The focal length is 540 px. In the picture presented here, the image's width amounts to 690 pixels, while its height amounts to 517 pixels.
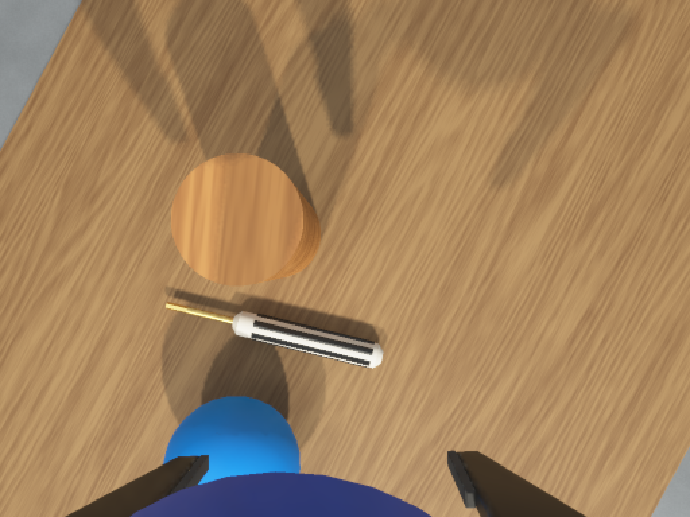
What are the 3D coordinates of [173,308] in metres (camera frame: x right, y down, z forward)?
(-0.080, 0.023, 0.251)

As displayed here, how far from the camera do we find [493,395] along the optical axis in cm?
25.6

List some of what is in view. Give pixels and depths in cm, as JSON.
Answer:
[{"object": "ball", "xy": [236, 439], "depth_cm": 20.8}, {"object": "cylinder", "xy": [243, 221], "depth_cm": 17.0}, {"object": "screwdriver", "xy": [295, 335], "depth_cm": 24.5}]

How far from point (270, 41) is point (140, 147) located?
80 mm

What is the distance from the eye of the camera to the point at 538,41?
25.6cm

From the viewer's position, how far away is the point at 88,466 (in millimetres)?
259

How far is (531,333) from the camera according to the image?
255 mm

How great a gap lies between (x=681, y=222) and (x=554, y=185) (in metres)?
0.062

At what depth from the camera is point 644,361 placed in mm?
254

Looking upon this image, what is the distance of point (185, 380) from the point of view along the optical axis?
0.848 feet

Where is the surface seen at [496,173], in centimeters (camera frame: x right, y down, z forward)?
(7.2, -4.1, 25.6)

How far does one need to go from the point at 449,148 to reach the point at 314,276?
8.8 cm

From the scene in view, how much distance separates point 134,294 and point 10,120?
0.105 metres

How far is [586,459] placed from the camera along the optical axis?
0.255 meters

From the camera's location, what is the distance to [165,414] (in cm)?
25.9
